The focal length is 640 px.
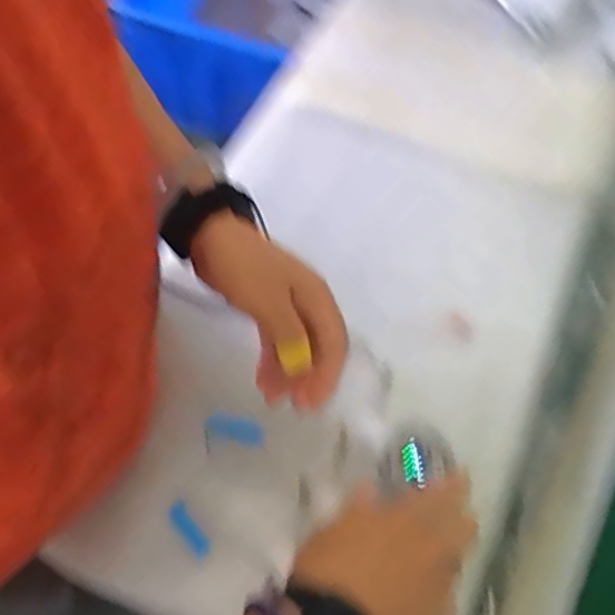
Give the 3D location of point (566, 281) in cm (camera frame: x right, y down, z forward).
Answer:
(24.9, -2.6, 63.0)

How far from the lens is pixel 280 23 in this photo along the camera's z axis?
1091 millimetres

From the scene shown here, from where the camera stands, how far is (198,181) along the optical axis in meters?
0.406

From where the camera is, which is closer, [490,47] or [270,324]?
[270,324]

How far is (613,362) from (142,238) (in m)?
0.460

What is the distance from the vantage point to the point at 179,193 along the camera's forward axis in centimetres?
40.0

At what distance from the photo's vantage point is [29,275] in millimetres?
255

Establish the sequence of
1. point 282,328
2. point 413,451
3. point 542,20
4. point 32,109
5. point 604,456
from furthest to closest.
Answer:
1. point 542,20
2. point 604,456
3. point 413,451
4. point 282,328
5. point 32,109

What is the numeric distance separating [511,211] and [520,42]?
0.719 ft

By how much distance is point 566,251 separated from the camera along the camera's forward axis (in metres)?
0.638

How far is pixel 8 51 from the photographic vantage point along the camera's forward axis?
0.238m

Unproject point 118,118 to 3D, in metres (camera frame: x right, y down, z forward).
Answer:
(-0.090, -0.090, 0.298)

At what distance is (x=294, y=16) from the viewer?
1.091 meters

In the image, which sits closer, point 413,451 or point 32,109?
point 32,109

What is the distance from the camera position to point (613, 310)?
61.7cm

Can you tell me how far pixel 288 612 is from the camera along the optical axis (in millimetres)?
350

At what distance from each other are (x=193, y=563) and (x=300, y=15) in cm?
91.6

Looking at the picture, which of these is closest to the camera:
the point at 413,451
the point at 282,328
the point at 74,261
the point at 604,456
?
the point at 74,261

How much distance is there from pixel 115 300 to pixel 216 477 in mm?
269

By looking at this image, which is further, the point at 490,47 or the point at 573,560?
the point at 490,47

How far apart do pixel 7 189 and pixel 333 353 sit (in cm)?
23.1

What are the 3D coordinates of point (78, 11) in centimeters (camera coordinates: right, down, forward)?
(-10.2, -13.2, 27.7)

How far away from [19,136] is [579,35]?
26.44 inches
